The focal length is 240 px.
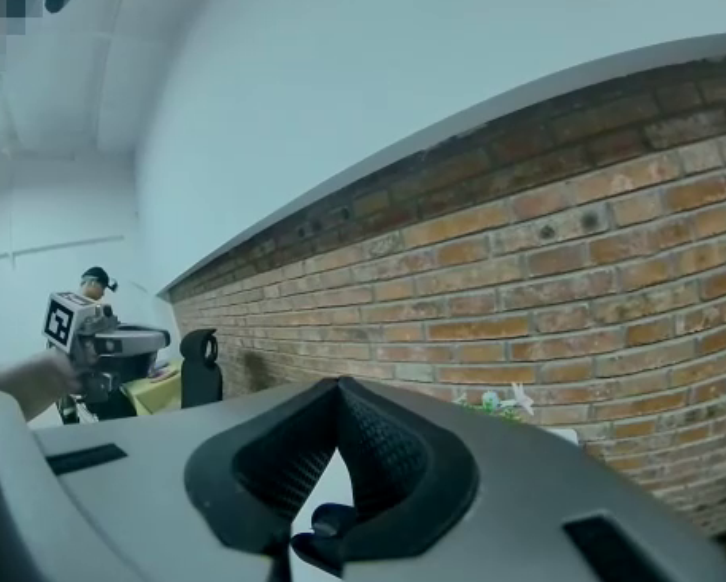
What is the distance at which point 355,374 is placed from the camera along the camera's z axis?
76.9cm

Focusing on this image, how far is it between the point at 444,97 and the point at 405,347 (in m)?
0.57

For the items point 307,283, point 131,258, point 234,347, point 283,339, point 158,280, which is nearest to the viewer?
point 307,283

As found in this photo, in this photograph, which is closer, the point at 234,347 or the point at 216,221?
the point at 216,221

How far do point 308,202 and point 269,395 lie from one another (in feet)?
2.00

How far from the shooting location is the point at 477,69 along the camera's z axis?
0.862ft

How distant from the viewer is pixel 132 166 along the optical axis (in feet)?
6.03

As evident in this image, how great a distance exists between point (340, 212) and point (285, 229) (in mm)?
261

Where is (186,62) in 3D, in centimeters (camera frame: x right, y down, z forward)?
(-94.3, -122.3, 74.4)

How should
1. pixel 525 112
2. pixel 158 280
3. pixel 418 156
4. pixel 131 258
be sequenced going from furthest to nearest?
pixel 131 258, pixel 158 280, pixel 418 156, pixel 525 112

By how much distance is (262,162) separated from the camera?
1.883 feet

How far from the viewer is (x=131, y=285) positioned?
6.099 feet

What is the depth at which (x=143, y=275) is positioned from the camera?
1969 millimetres

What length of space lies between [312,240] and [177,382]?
1581mm

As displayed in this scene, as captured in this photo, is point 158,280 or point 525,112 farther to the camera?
point 158,280

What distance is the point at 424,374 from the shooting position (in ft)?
2.06

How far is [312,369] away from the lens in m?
0.89

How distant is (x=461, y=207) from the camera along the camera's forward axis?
0.47 meters

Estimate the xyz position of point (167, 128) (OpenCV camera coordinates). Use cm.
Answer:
(-121.5, -99.7, 100.0)

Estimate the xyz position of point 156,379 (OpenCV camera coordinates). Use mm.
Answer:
(-1446, 680, 1329)

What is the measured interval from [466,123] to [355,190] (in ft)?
1.08

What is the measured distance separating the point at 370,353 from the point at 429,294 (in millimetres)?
264

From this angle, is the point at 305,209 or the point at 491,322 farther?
the point at 305,209
